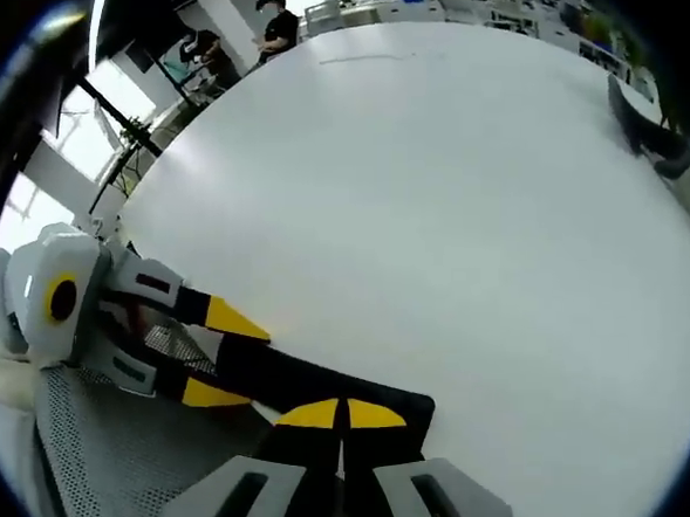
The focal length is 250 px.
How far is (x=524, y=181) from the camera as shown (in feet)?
0.536

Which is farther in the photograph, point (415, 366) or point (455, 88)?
point (455, 88)

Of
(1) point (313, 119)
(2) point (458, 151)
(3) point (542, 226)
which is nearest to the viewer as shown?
(3) point (542, 226)

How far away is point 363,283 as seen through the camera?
0.554 feet

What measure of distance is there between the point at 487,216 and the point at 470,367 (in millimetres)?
108

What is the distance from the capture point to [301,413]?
0.265 feet

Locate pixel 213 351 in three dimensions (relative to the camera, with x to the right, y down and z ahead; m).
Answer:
(-0.113, 0.078, 0.180)

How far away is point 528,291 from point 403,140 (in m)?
0.181

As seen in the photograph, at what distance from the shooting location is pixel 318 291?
0.582 feet

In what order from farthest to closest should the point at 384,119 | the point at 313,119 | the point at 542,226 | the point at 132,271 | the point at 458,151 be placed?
1. the point at 313,119
2. the point at 384,119
3. the point at 458,151
4. the point at 542,226
5. the point at 132,271

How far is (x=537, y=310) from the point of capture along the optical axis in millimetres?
120

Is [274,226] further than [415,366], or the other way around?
[274,226]

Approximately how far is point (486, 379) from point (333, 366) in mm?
97

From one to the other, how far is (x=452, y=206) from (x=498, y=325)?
94 mm

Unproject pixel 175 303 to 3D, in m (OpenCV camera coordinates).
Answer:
(-0.110, 0.027, 0.131)

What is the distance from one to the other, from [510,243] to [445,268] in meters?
0.053

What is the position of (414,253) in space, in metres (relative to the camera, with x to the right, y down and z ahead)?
(0.048, -0.004, 0.167)

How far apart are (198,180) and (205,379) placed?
1.105 feet

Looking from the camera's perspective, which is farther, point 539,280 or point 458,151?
point 458,151

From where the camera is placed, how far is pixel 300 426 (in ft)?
0.234

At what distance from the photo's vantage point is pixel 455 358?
0.417 ft

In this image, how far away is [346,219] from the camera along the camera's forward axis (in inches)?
7.88

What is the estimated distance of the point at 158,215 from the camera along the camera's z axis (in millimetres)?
356
